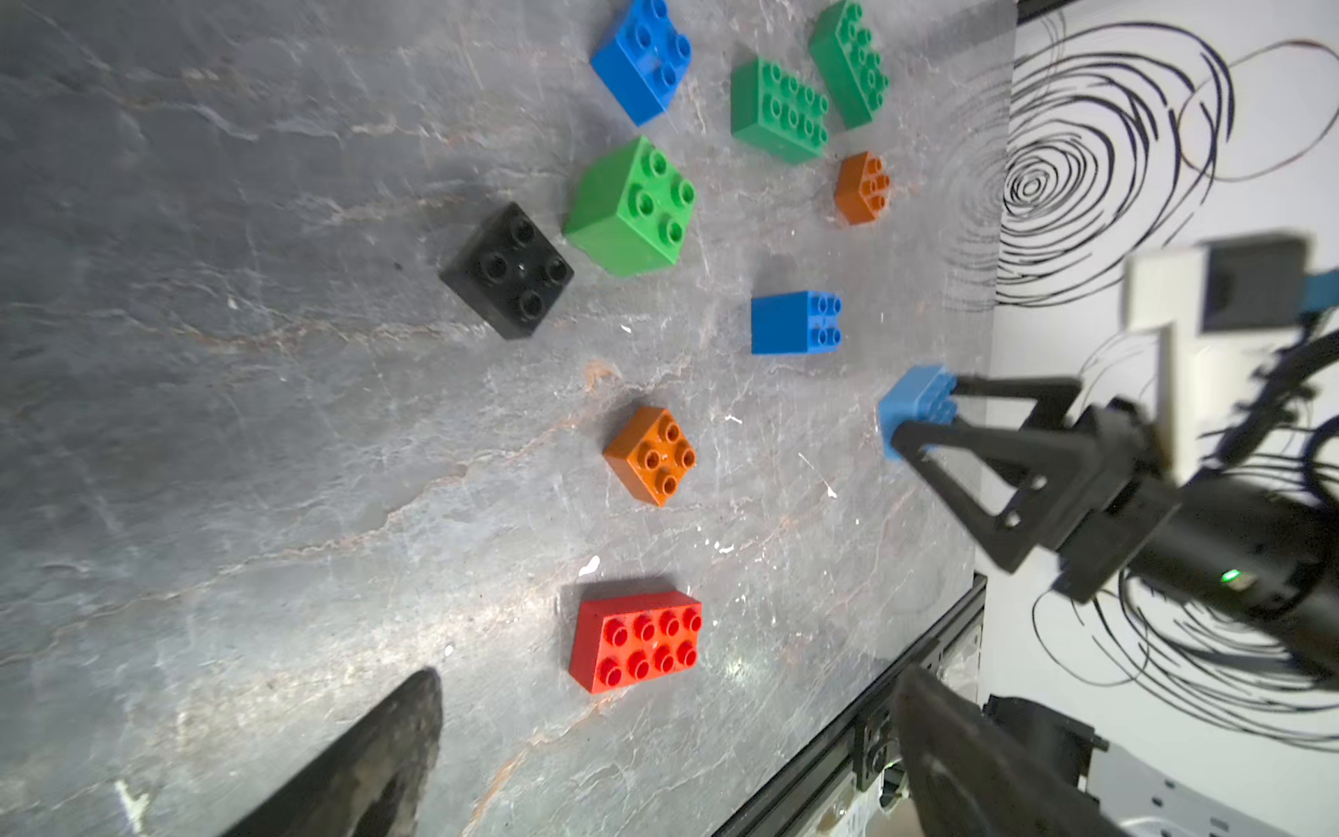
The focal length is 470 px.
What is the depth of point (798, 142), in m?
0.27
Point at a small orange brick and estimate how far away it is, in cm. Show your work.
Location: (862, 185)
Edge pixels: (835, 188), (890, 188)
Apparent size = 890 - 835 = 55 px
Actual size: about 4.1 cm
Distance from the camera = focal length * actual size / apparent size = 470 * 4.1 / 55 = 35.0 cm
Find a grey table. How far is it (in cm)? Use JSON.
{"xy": [217, 434], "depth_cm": 12.9}
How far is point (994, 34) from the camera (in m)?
0.54
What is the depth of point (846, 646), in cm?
40.4
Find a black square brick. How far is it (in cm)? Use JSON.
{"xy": [508, 273], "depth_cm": 15.5}
